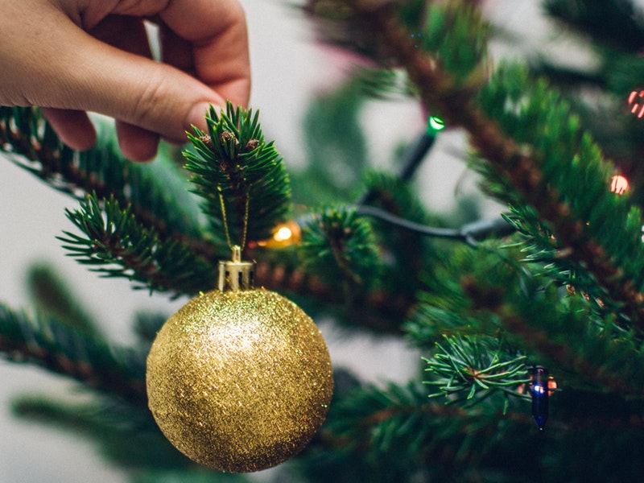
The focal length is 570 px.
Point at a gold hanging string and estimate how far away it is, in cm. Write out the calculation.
Location: (226, 220)
Opposite edges: (220, 188), (241, 249)
Size in the image = sqrt((241 - 220)^2 + (249 - 188)^2) = 65 px
Actual size ≈ 2.2 cm
Depth = focal length * actual size / size in the image = 570 * 2.2 / 65 = 19.3 cm
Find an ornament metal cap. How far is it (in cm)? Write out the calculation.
Location: (236, 273)
Opposite edges: (233, 290), (238, 245)
Size in the image = sqrt((238 - 233)^2 + (290 - 245)^2) = 45 px
Actual size ≈ 1.5 cm
Depth = focal length * actual size / size in the image = 570 * 1.5 / 45 = 19.0 cm
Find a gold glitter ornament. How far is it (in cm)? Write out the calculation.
Location: (240, 376)
Opposite edges: (235, 247), (241, 471)
Size in the image = sqrt((241 - 235)^2 + (471 - 247)^2) = 224 px
Actual size ≈ 6.9 cm
Depth = focal length * actual size / size in the image = 570 * 6.9 / 224 = 17.6 cm
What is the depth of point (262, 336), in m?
0.174
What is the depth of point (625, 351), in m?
0.148
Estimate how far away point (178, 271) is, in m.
0.204
